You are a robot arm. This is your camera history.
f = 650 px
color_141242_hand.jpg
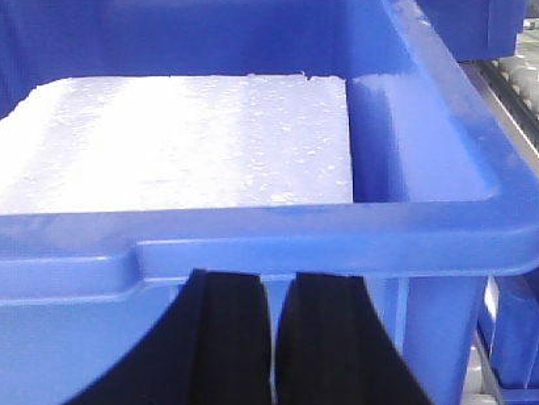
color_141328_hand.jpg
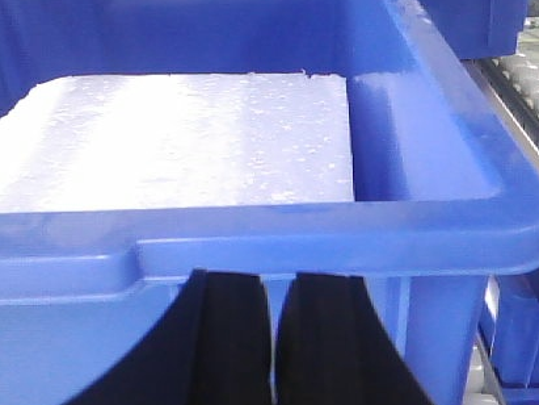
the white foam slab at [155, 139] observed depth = 413 mm.
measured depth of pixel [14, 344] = 194 mm.
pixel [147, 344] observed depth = 91 mm.
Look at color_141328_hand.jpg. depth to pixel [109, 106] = 460 mm.
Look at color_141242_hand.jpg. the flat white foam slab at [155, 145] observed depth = 409 mm.
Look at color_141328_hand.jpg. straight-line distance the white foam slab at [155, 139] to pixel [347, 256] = 273 mm.
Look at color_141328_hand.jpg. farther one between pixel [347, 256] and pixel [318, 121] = Pixel [318, 121].
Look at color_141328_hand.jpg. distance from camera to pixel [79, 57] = 610 mm.
